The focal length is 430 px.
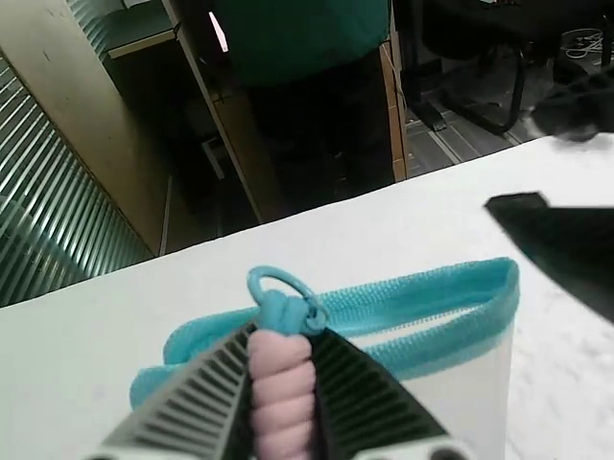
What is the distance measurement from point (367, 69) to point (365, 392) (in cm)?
95.9

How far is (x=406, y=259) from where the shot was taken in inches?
16.66

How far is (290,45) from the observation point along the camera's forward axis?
829 millimetres

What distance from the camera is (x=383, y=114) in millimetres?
1061

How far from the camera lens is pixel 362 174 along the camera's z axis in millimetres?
1153

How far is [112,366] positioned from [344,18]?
2.315 feet

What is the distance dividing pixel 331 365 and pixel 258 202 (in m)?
1.42

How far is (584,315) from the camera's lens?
338 mm

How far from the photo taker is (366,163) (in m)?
1.12

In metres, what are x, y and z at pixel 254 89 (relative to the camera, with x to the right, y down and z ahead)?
(-0.116, -0.304, 0.937)

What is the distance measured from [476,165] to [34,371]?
1.707ft

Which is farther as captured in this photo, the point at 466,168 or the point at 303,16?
the point at 303,16

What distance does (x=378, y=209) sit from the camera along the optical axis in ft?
1.59

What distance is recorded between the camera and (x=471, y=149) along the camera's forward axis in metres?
1.70

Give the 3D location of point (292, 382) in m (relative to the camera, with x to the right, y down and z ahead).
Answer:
(-0.004, 0.034, 0.097)

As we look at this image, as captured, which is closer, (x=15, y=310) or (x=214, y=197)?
(x=15, y=310)

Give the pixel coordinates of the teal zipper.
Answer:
(422, 308)

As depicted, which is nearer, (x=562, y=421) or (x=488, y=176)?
(x=562, y=421)
